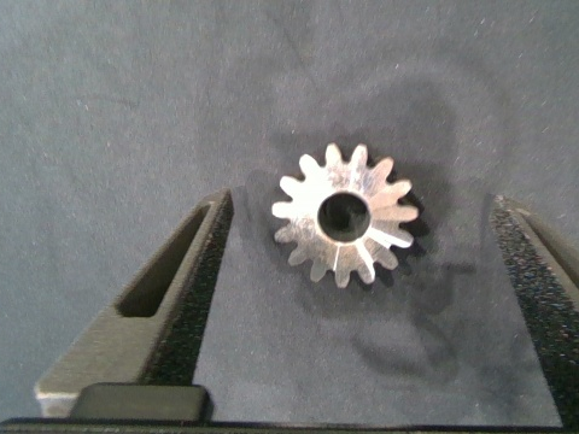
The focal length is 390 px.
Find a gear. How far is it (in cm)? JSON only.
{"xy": [344, 212], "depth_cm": 12.3}
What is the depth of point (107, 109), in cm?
13.4
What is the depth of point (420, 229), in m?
0.139
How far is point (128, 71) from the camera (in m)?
0.132
